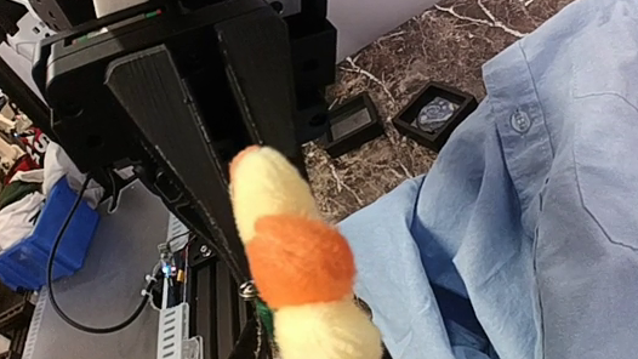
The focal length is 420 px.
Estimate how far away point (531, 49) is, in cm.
22.2
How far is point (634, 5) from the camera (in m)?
0.178
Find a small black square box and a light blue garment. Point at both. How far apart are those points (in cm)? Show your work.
Small black square box: pixel (427, 121), depth: about 42.4 cm
Light blue garment: pixel (557, 214), depth: about 16.1 cm
Gap across the image: about 4.4 cm
Depth gap = 42.4 - 16.1 = 26.3 cm
Straight-line distance = sqrt(gap across the image^2 + depth gap^2) = sqrt(4.4^2 + 26.3^2) = 26.7 cm
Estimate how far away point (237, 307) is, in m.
0.399
